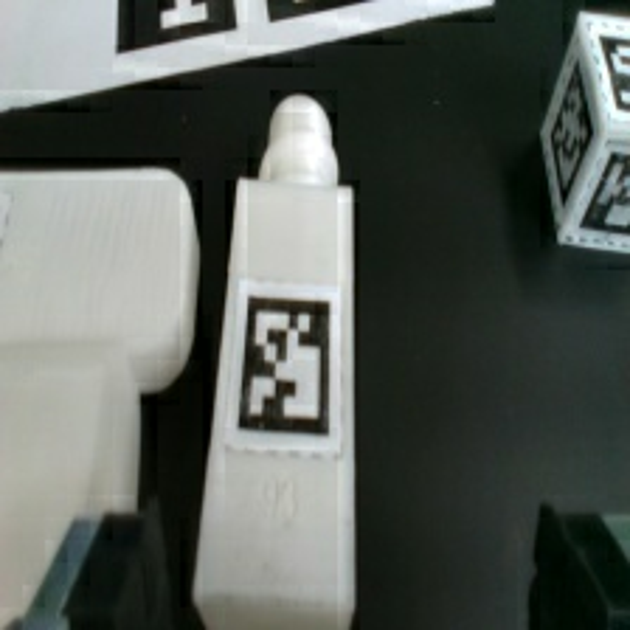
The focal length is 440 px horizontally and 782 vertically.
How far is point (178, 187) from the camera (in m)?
0.125
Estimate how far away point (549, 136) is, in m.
0.161
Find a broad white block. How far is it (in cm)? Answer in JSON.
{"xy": [277, 535], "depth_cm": 8.6}
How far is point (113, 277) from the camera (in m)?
0.116
